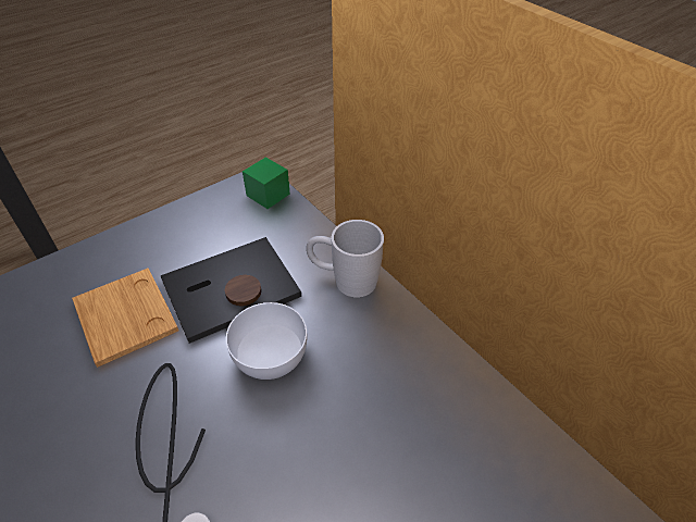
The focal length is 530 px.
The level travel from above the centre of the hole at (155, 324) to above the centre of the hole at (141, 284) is 8.1 cm.
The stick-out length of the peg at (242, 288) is 0.9 cm.
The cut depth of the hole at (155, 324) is 0.4 cm.
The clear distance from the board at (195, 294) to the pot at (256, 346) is 1.9 cm.
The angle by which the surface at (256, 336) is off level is 1°.
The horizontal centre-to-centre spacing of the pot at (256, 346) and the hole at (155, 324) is 16.2 cm.
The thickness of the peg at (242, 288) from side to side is 5.0 cm.
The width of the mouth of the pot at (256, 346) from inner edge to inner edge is 9.8 cm.
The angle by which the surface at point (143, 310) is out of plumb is 90°.
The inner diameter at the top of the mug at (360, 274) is 6.4 cm.
